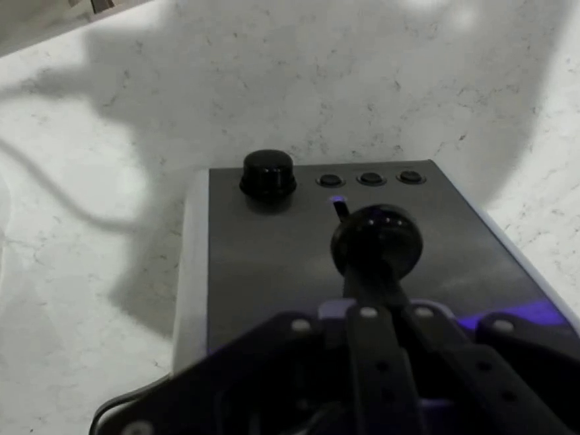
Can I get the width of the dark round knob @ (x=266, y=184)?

about 0.025 meters

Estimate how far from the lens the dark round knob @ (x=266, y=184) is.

about 0.237 meters

